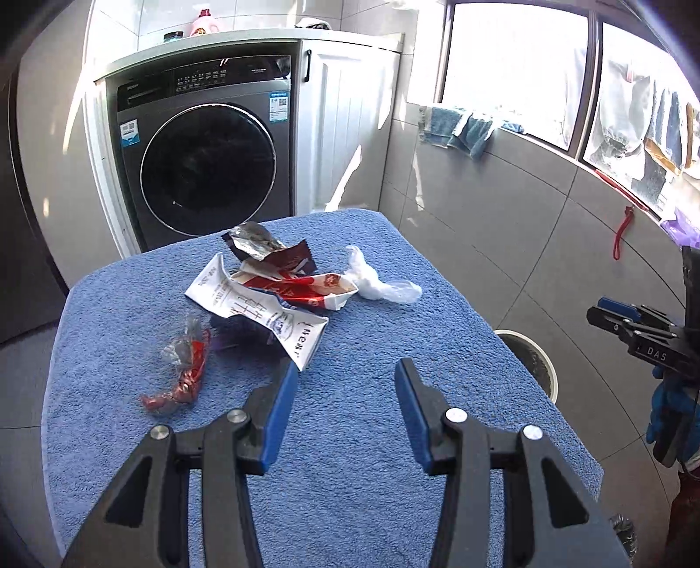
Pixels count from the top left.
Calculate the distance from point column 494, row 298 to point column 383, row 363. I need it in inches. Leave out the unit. 26.4
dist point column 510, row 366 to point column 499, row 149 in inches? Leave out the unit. 24.8
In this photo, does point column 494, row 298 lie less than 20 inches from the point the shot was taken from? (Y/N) N
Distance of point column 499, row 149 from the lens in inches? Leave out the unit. 22.9
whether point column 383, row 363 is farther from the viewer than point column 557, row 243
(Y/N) N
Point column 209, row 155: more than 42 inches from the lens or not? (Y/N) N
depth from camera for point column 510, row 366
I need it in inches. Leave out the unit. 10.4
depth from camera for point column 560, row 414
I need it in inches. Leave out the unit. 8.4
